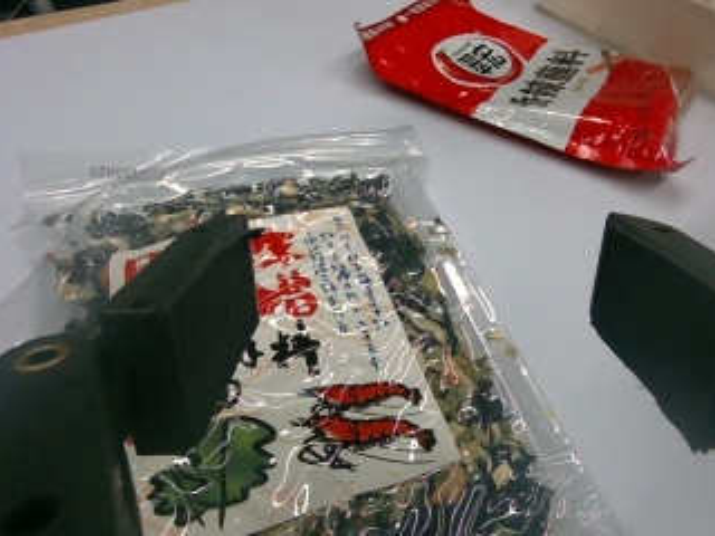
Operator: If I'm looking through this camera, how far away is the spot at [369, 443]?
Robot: 15.0 cm.
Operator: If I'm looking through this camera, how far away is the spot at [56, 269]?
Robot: 19.4 cm.
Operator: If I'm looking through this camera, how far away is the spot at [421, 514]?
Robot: 13.8 cm.
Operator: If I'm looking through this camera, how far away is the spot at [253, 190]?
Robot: 22.8 cm.
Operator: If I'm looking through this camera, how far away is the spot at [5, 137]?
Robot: 26.8 cm.
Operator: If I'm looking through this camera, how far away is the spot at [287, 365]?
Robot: 16.6 cm.
